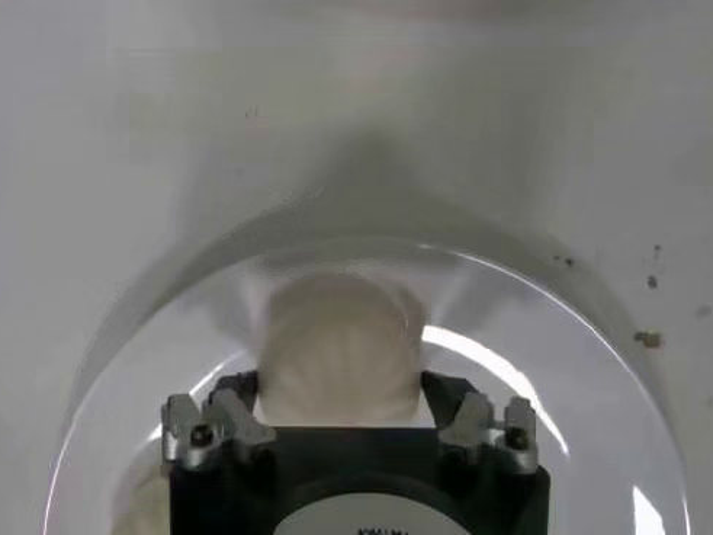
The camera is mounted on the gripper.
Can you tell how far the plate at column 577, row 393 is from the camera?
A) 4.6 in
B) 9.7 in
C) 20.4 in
B) 9.7 in
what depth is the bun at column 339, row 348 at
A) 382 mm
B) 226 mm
B) 226 mm
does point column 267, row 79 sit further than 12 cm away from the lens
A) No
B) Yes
B) Yes
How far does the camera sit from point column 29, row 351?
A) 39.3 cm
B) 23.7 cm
B) 23.7 cm
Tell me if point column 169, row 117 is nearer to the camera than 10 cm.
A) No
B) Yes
A) No
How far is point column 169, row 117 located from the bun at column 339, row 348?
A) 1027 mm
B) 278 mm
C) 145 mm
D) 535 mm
C) 145 mm
